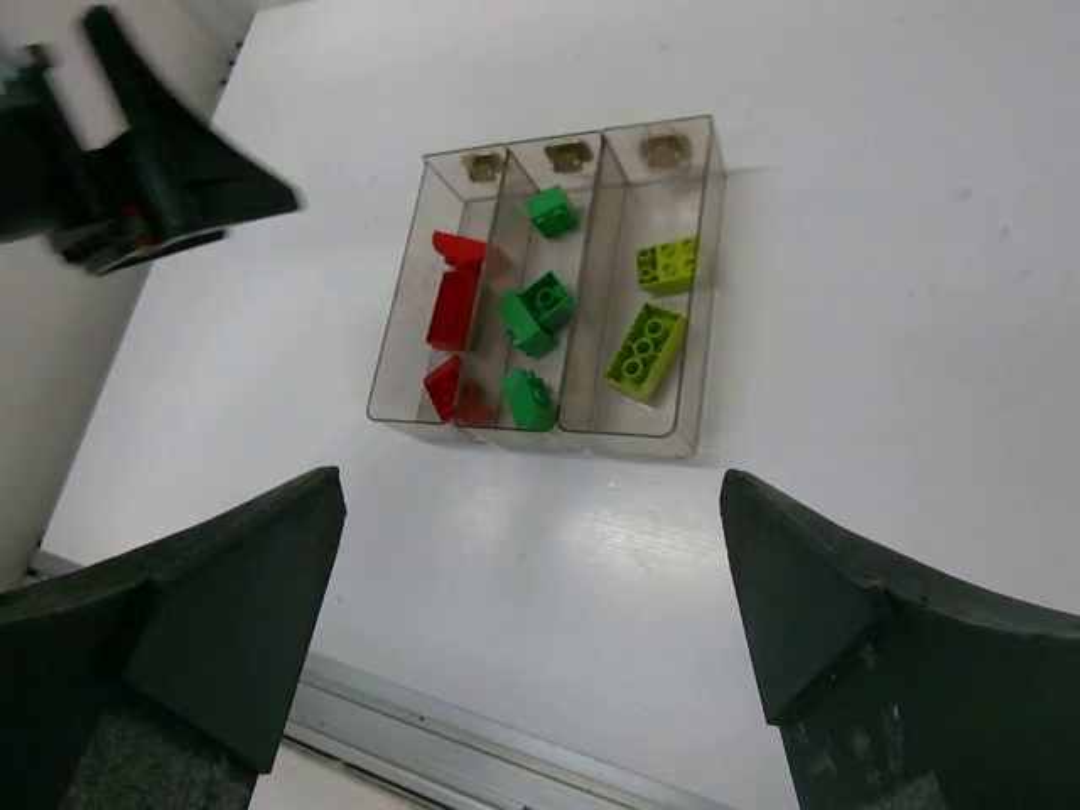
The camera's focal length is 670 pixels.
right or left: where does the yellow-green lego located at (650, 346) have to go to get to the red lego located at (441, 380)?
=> left
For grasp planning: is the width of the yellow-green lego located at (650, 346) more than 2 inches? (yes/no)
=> no
